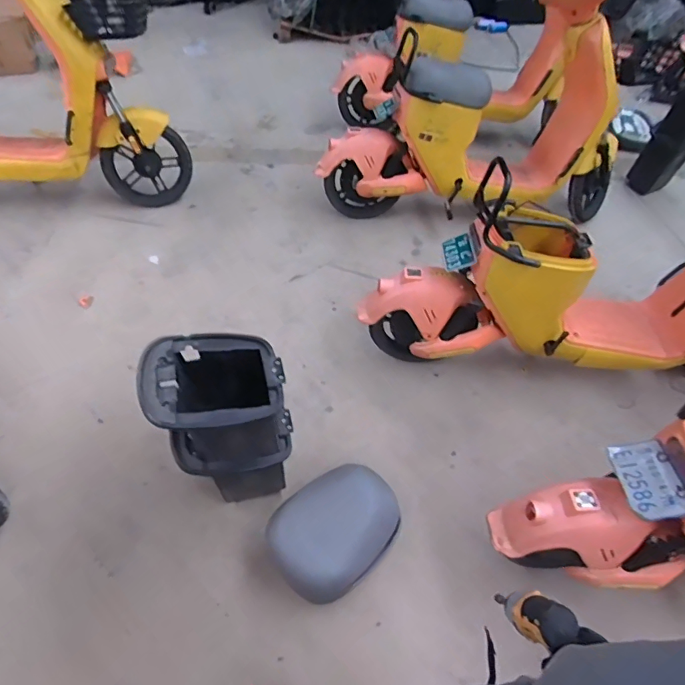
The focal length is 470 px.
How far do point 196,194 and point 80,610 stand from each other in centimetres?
183.2

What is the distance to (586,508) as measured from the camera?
1064mm

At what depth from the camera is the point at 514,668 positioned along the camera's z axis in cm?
117.1

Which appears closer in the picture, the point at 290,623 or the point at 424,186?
the point at 290,623

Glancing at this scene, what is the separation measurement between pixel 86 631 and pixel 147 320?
1090 mm

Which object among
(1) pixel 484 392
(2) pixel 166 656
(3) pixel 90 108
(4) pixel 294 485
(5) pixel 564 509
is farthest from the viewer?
(3) pixel 90 108

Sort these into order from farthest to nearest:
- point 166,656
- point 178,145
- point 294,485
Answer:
1. point 178,145
2. point 294,485
3. point 166,656

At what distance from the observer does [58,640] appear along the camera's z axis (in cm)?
124.3

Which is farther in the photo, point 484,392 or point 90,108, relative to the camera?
point 90,108

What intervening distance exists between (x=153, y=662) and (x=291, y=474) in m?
0.596

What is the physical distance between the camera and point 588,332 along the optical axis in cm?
153.8

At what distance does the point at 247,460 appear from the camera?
4.129 ft

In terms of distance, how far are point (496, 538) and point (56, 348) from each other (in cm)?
167.8

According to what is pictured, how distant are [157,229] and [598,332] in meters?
2.044

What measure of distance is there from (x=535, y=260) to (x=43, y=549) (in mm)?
1583

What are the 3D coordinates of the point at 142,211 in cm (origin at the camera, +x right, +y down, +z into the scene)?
(-100.8, -65.9, 238.7)

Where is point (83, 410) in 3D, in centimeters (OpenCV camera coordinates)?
(-90.3, 23.6, 165.5)

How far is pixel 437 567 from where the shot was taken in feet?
4.325

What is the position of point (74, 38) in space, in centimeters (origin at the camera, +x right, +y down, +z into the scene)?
(-103.4, -117.3, 182.8)

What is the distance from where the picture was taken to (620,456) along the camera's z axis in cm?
105.7

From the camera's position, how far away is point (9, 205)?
2.267 metres

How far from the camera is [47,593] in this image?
1288 millimetres

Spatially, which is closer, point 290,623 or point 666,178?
point 290,623
